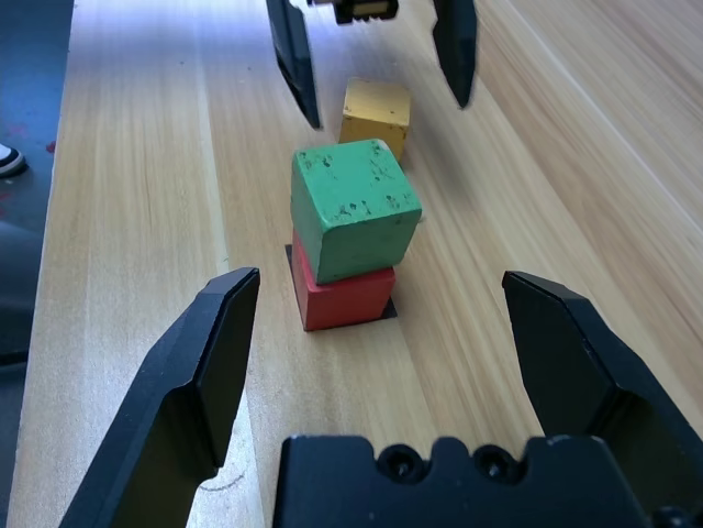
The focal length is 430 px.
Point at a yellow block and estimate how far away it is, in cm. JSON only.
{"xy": [377, 107], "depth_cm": 26.2}
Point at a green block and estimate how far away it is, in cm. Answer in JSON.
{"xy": [355, 204], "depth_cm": 16.1}
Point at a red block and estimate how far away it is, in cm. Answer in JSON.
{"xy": [355, 299], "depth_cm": 19.8}
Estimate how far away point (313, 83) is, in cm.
20.1
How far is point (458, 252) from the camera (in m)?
0.256
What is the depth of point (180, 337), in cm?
8.7
